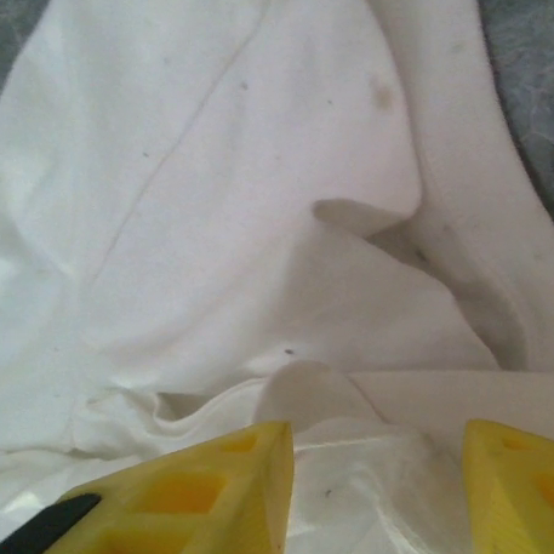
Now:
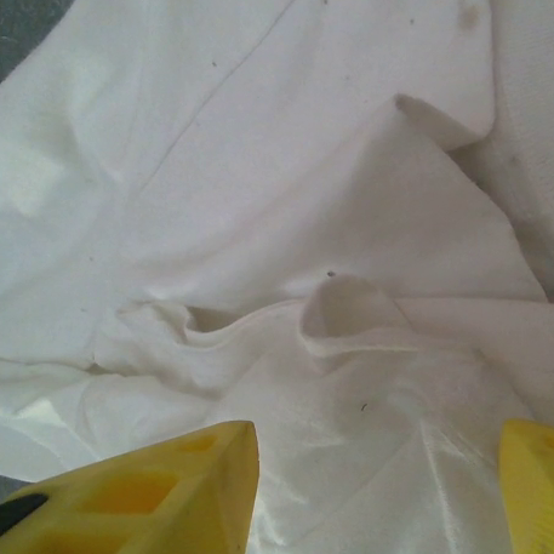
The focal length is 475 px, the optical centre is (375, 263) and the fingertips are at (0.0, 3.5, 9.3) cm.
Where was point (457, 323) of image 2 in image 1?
[411, 399]
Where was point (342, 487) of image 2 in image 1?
out of view
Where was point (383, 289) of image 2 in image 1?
[337, 367]
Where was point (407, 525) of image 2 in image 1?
out of view
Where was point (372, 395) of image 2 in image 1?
[334, 480]
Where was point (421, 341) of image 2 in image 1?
[369, 430]
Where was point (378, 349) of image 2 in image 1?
[328, 446]
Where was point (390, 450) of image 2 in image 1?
[358, 531]
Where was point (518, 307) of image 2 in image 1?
[465, 378]
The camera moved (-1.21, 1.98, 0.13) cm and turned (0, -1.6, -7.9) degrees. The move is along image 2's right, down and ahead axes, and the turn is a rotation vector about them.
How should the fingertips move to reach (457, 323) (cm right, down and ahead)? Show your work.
Match in image 1: (411, 399)
Lens distortion: small
With the camera's turn undone = (411, 399) rotated by (0, 1.6, 7.9) degrees = (405, 404)
Parallax in y = 404 − 323 = 81 px
Pixels from centre = 404 − 263 = 141 px
Depth = (focal length × move down − pixels from centre × move ahead) ÷ parallax = (475 × 1.98 − 141 × 0.13) ÷ 81 = (940.5 − 18.33) ÷ 81 = 922.17 ÷ 81 = 11.4 cm
Right of the camera = (x − centre x) × depth ÷ focal length = (457 − 375) × 11.4 ÷ 475 = 2.0 cm
Down from the camera = (y − centre y) × depth ÷ focal length = (323 − 263) × 11.4 ÷ 475 = 1.4 cm
Offset = (right, down, depth) − fingertips = (2.0, 1.4, 11.4) − (0.0, 3.5, 9.3) = (2.0, -2.1, 2.1) cm
Between the fingers? no
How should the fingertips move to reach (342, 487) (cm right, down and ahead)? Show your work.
Match in image 1: out of view, so can't triangulate
Depth ≈ 11.4 cm
Right of the camera = (x − centre x) × depth ÷ focal length = (342 − 375) × 11.4 ÷ 475 = -0.8 cm
Down from the camera = (y − centre y) × depth ÷ focal length = (487 − 263) × 11.4 ÷ 475 = 5.4 cm
Offset = (right, down, depth) − fingertips = (-0.8, 5.4, 11.4) − (0.0, 3.5, 9.3) = (-0.8, 1.9, 2.1) cm
Between the fingers? no
